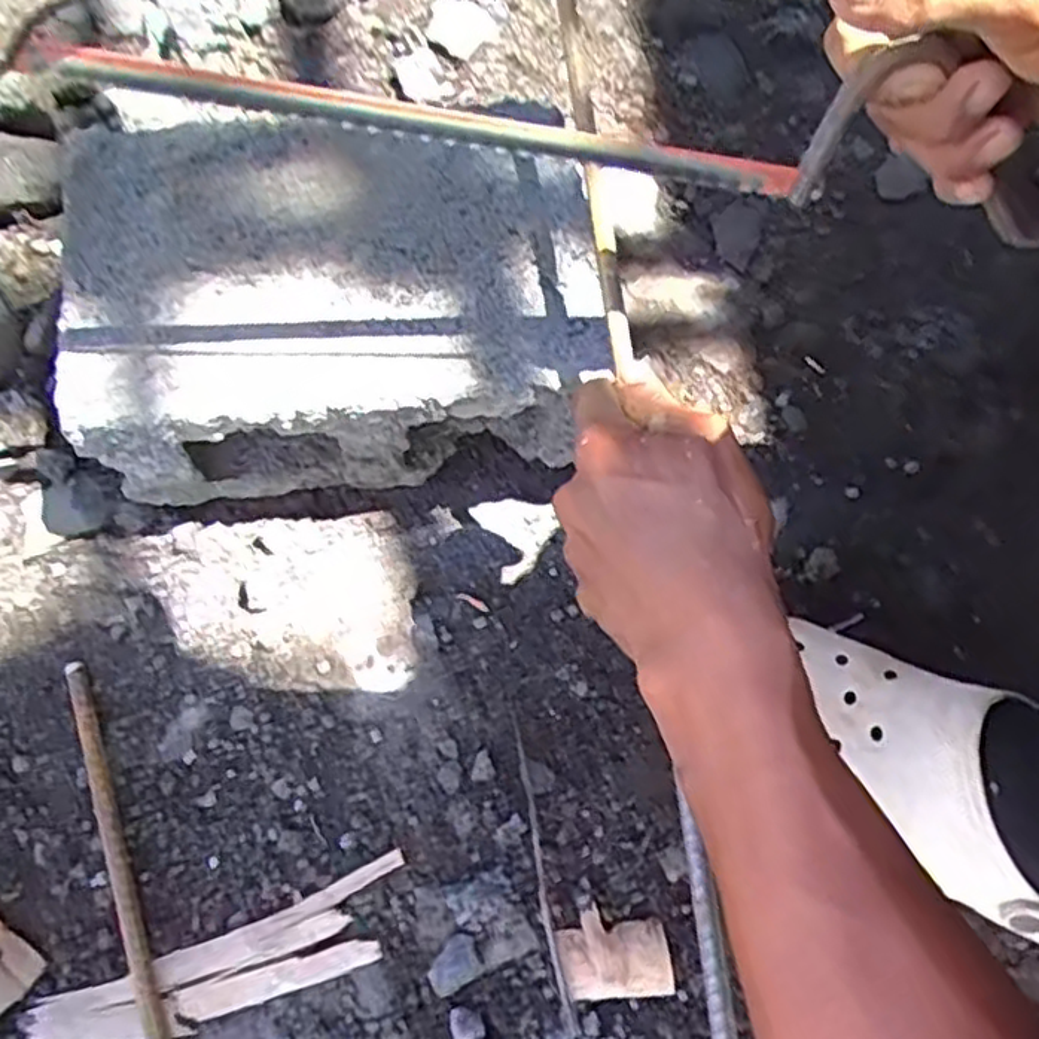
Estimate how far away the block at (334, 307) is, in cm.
53.1
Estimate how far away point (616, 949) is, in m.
0.465
